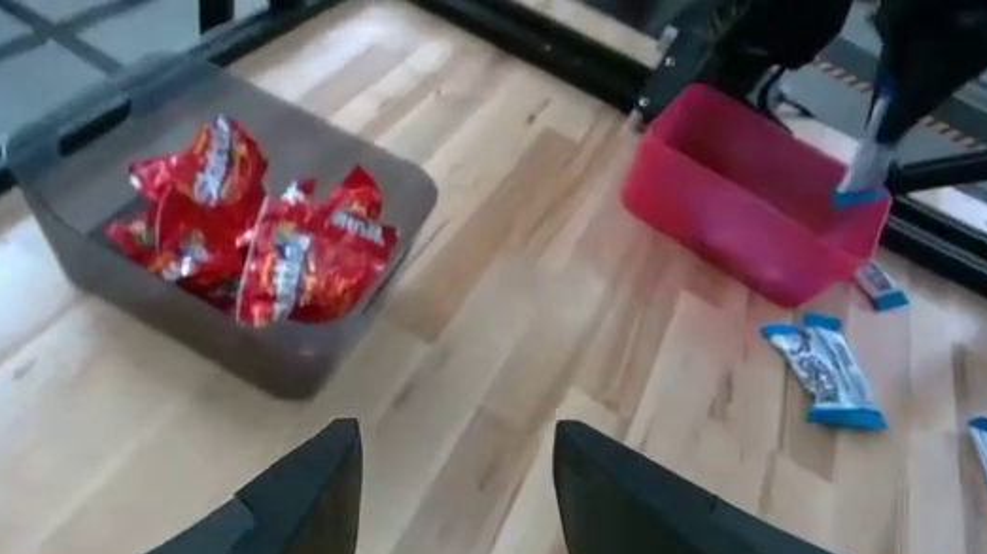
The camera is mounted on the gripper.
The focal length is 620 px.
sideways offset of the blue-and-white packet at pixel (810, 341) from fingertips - right 28.2 centimeters
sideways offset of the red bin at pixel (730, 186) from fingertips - right 22.6 centimeters
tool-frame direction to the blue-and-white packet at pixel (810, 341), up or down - down
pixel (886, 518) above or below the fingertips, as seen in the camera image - below
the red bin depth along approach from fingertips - 36.6 centimeters
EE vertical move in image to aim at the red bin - up
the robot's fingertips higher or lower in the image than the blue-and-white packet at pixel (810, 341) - lower
